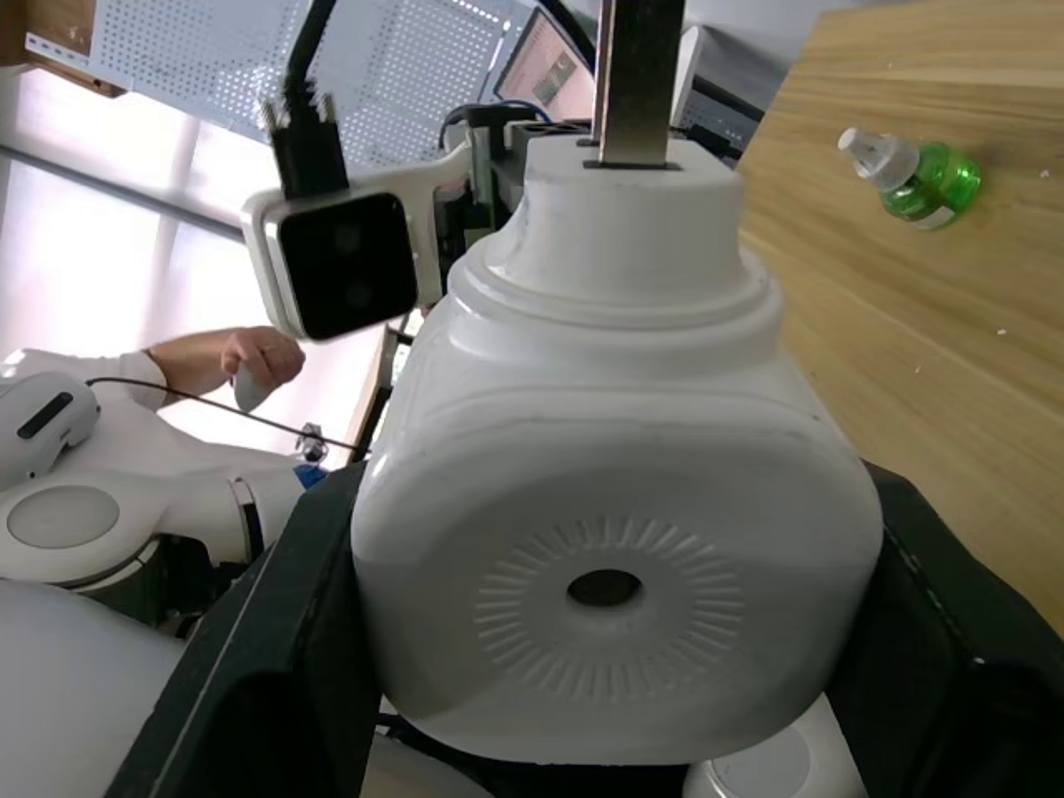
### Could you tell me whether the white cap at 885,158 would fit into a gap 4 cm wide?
Yes

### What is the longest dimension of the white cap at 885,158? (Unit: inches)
About 1.5 in

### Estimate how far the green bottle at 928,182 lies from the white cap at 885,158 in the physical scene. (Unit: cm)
About 3.1 cm

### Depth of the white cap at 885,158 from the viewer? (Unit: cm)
About 36.9 cm

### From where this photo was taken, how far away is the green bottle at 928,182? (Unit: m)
About 0.374 m

